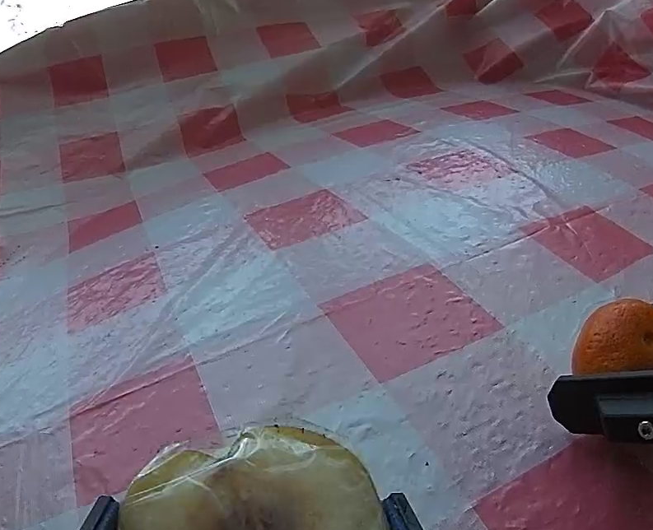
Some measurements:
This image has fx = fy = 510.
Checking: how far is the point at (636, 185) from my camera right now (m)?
0.290 m.

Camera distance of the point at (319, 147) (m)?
0.403 m.

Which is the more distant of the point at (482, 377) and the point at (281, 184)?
The point at (281, 184).

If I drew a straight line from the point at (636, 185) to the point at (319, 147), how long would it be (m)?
0.239 m.

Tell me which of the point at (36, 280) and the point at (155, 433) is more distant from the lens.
The point at (36, 280).

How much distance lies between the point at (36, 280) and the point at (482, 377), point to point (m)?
0.277 m.

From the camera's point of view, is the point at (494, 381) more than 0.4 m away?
No.

